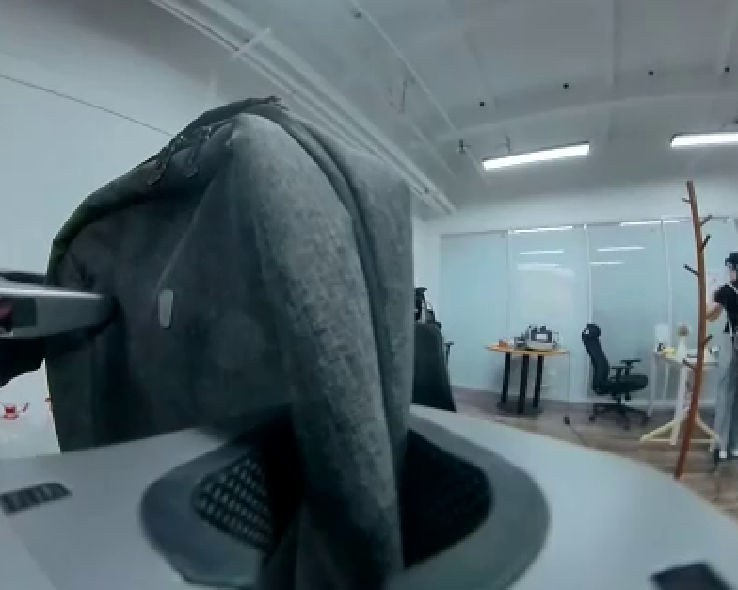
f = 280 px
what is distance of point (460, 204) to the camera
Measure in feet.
13.6 ft.

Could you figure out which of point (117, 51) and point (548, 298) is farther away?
Point (548, 298).

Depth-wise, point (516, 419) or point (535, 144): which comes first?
Point (516, 419).

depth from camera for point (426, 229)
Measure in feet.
14.2 ft.

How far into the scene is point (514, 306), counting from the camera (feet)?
11.9 ft.

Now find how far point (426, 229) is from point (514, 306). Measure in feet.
5.6 ft.

